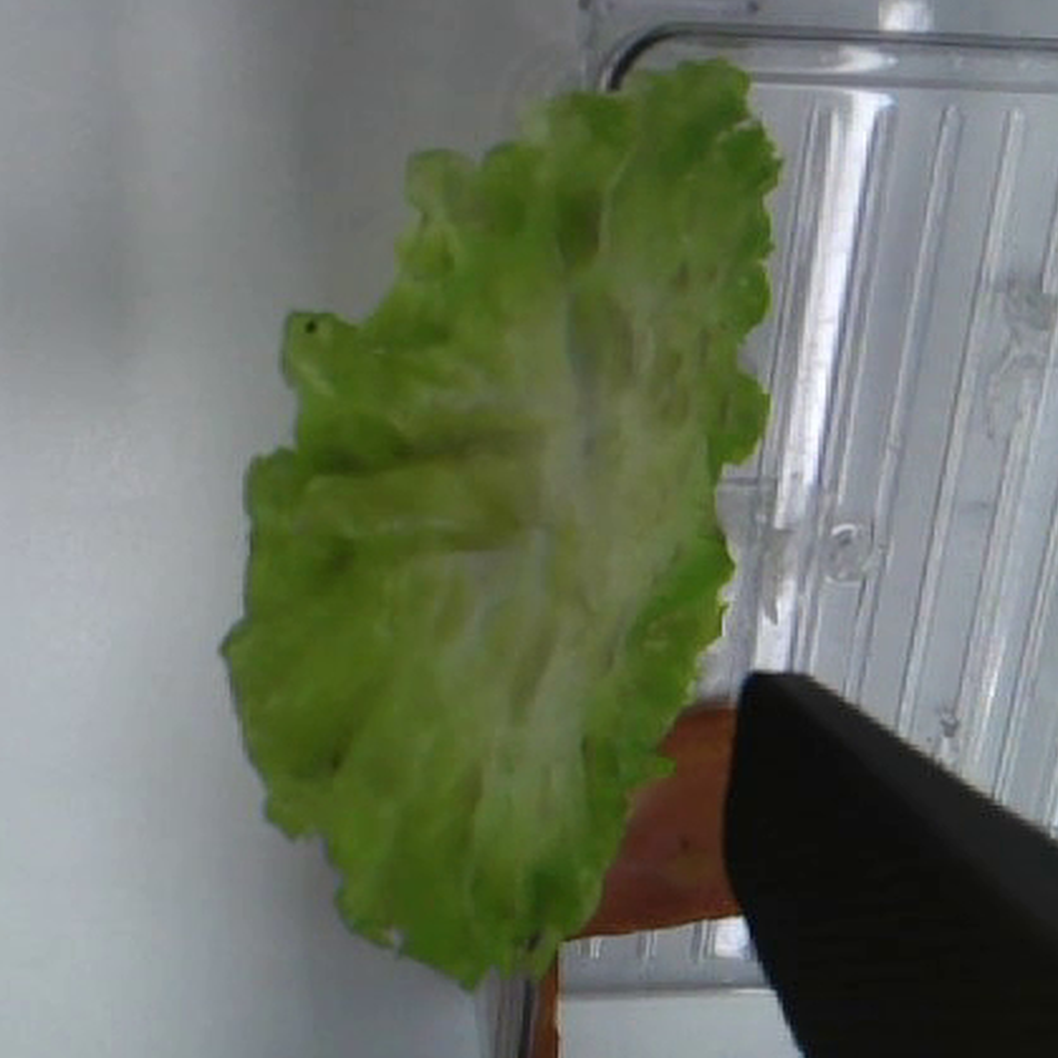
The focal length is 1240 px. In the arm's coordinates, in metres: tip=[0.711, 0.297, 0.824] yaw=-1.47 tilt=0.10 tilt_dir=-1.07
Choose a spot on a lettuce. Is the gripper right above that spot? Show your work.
Lettuce: pixel (521, 523)
Going straight down, the gripper lands at: (333, 694)
Gap right in the image ≈ 0.023 m
Gap up in the image ≈ 0.013 m
Image right, in the arm's axes = (cos(yaw), sin(yaw)) = (cos(-1.47), sin(-1.47)) = (0.101, -0.995)
Image up, in the arm's axes = (-sin(yaw), cos(yaw)) = (0.995, 0.101)
Move = gap right × image right + gap up × image up = 0.023 × (0.101, -0.995) + 0.013 × (0.995, 0.101) = (0.015, -0.022) m
Target = tip + move = (0.711, 0.297) + (0.015, -0.022) = (0.726, 0.275) m
Length of the move = √(0.015² + (-0.022)²) = 0.027 m
Lined up (within 0.02 m)? 0.027 ≥ 0.02, so no
